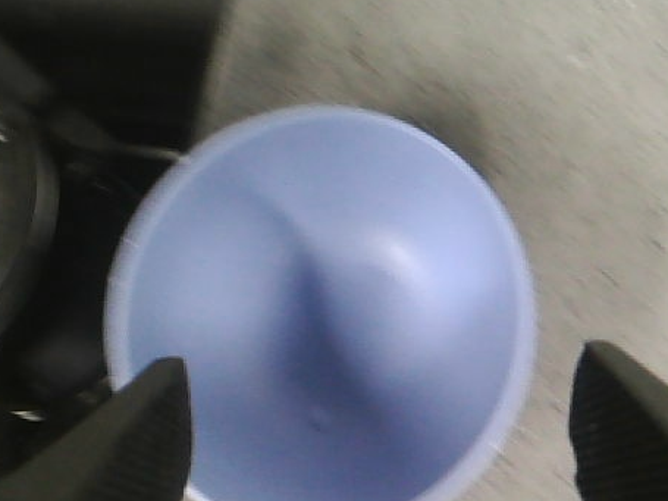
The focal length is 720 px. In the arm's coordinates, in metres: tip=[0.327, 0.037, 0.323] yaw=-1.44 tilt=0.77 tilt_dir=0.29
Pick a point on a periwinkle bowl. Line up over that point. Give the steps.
Periwinkle bowl: pixel (322, 384)
Spot straight below the gripper: (447, 455)
Gap right in the picture ≈ -0.054 m
Gap up in the picture ≈ 0.033 m
Picture right, in the arm's axes = (cos(yaw), sin(yaw)) = (cos(-1.44), sin(-1.44)) = (0.130, -0.991)
Picture up, in the arm's axes = (-sin(yaw), cos(yaw)) = (0.991, 0.130)
Move = gap right · picture right + gap up · picture up = -0.054 · (0.130, -0.991) + 0.033 · (0.991, 0.130) = (0.026, 0.058) m
Goal = tip + move = (0.327, 0.037) + (0.026, 0.058) = (0.353, 0.095) m
Distance to move = √(0.026² + 0.058²) = 0.064 m
Already lined up (within 0.02 m)? 0.064 ≥ 0.02, so no
